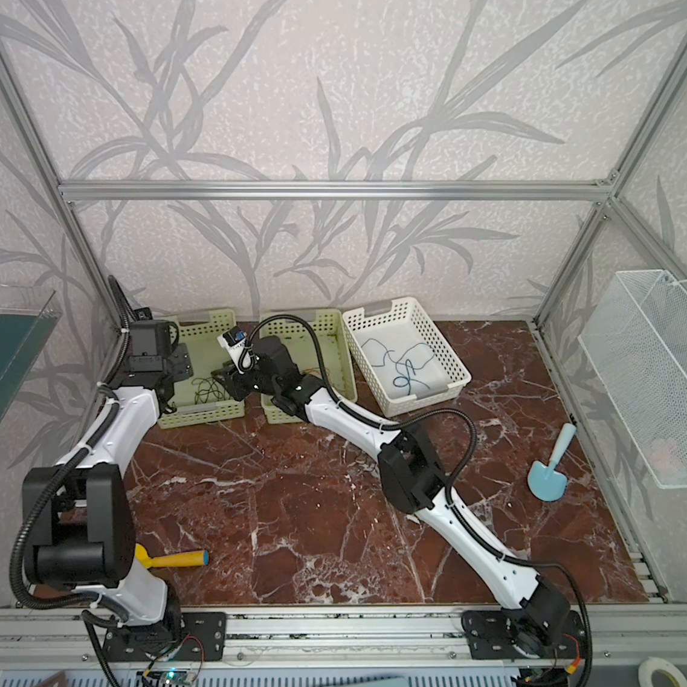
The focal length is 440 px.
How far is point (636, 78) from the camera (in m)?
0.82
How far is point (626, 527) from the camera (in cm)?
91.7
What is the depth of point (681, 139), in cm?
81.8
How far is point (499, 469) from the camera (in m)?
0.96
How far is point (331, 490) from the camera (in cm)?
92.2
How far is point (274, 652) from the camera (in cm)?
74.0
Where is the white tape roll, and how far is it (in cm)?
(651, 664), 71.8 cm
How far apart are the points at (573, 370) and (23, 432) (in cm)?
129.3
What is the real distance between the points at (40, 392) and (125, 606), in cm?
56.2
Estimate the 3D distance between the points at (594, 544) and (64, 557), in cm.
91.0
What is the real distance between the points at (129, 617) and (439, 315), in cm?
102.6
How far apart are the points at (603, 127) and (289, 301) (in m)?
0.79
